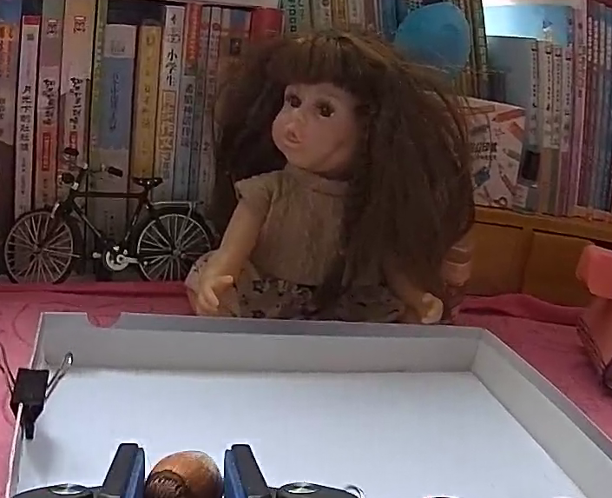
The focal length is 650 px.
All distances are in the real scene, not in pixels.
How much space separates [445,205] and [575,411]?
0.551ft

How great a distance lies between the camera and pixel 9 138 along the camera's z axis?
0.48 metres

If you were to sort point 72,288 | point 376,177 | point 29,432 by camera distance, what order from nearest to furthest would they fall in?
point 29,432 → point 376,177 → point 72,288

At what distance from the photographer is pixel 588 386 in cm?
47.4

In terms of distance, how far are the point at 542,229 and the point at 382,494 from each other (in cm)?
39.4

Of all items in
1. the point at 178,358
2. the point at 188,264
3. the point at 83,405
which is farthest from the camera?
the point at 188,264

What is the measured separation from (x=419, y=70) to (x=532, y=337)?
0.853 feet

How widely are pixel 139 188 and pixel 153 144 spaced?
3.9 centimetres

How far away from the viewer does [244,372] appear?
39.8 cm

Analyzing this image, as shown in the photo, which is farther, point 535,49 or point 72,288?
point 535,49

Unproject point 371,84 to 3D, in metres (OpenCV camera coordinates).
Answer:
(0.046, -0.108, 0.419)

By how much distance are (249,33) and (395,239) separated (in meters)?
0.21

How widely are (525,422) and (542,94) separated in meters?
0.35

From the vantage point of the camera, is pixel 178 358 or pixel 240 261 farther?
pixel 240 261

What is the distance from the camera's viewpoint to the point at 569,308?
59.5 cm

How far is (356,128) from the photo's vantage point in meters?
0.44

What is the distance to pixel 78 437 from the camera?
0.30 meters

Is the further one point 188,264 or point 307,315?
point 188,264

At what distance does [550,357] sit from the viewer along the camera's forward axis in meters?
0.52

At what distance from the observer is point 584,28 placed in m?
0.61

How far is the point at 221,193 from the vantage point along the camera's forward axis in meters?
0.51

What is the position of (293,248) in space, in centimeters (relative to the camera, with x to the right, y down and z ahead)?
(-0.9, -0.1, 46.9)

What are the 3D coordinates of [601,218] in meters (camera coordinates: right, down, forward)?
(0.340, -0.040, 0.689)
